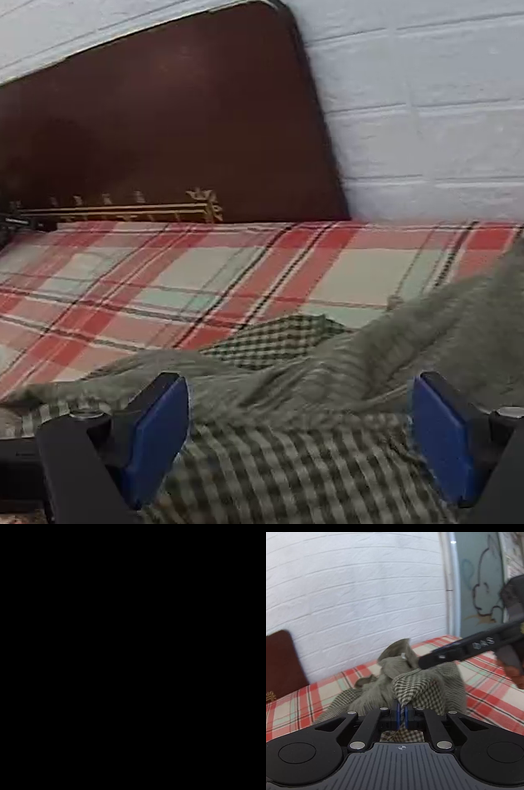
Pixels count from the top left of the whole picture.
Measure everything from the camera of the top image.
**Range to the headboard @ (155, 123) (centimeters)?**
71.6

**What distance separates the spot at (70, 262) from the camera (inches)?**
30.8

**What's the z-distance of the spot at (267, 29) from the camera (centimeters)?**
56.4

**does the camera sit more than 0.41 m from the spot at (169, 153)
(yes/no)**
Yes.

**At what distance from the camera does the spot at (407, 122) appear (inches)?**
21.5

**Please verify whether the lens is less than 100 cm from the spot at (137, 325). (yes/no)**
Yes.

